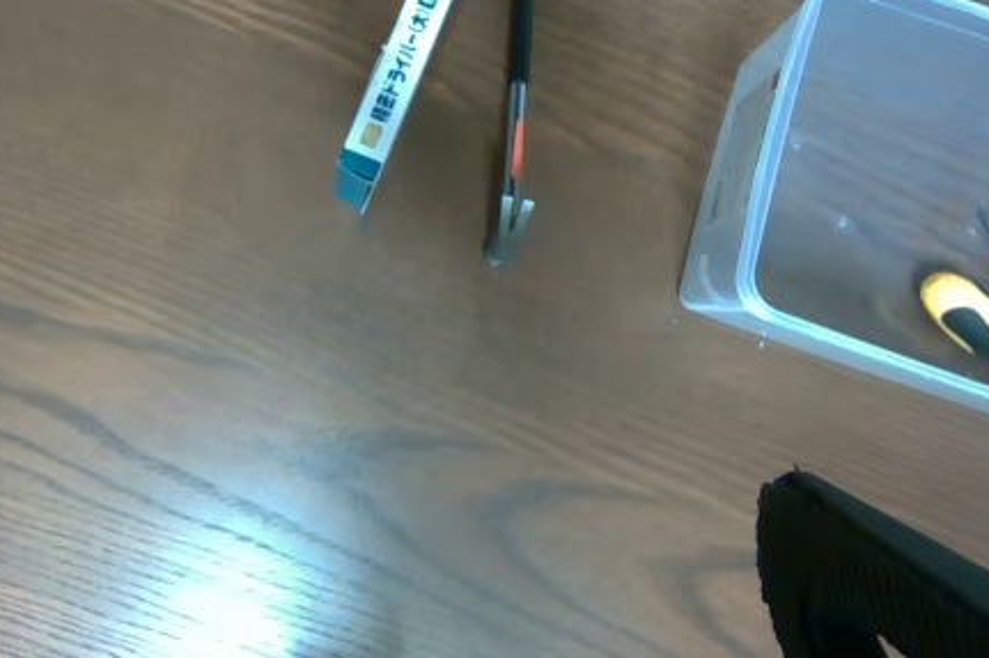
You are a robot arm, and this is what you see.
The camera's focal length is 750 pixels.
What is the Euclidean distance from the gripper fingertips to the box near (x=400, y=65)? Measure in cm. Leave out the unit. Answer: 29.7
